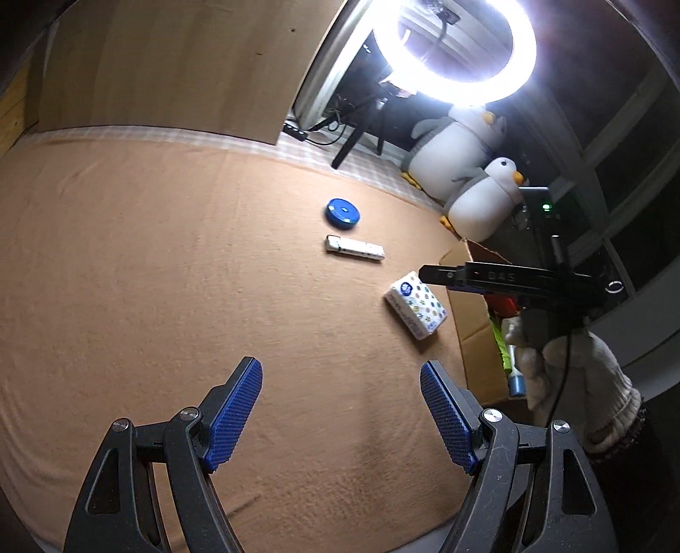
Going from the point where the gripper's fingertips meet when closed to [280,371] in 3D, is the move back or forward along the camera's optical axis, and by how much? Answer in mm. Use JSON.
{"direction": "forward", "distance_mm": 92}

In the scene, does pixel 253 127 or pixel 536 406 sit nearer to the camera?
pixel 536 406

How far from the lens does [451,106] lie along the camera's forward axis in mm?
449

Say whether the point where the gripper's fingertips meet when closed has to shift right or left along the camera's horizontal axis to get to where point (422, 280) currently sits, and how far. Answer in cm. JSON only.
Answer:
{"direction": "right", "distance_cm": 8.2}

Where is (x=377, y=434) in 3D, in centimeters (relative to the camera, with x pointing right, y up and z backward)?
(3.5, -14.3, -22.8)

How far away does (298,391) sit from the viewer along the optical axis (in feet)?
0.721

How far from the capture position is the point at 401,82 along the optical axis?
0.346 meters

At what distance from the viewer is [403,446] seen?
0.232m

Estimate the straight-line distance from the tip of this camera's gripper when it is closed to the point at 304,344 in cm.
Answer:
12.2

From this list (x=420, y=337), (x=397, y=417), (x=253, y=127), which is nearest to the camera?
(x=397, y=417)

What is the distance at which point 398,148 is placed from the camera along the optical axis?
587mm

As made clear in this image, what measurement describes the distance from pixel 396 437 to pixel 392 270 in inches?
8.62

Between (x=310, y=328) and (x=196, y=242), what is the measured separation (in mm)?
152

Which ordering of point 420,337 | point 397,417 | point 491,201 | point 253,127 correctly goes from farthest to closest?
point 491,201 → point 253,127 → point 420,337 → point 397,417

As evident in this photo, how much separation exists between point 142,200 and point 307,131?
370 millimetres

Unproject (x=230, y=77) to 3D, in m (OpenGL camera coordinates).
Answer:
(-0.173, 0.333, -0.282)

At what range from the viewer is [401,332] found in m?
0.310

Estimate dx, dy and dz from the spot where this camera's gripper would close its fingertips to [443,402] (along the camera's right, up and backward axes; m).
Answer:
(0.039, -0.007, 0.044)

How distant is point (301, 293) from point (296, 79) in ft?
1.125

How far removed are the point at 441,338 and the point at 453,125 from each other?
44.7 centimetres

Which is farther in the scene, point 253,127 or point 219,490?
point 253,127

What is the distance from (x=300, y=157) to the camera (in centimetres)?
41.0

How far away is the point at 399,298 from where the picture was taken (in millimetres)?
307

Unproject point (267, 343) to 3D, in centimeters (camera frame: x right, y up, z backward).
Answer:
(-6.7, -4.9, -22.9)

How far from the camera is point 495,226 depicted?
469mm

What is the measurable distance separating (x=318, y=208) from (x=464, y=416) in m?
0.330

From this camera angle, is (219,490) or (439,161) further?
(439,161)
